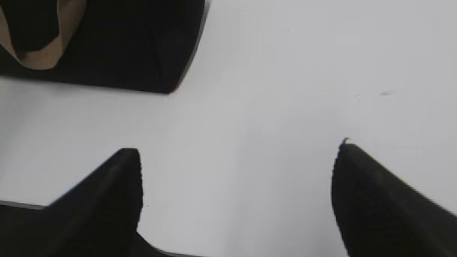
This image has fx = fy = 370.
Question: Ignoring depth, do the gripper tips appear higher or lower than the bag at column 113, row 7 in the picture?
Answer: lower

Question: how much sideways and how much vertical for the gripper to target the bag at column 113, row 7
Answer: left 10.9 cm and up 1.0 cm

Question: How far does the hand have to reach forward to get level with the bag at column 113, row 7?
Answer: 24.4 cm

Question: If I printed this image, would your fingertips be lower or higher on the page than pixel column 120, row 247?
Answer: higher

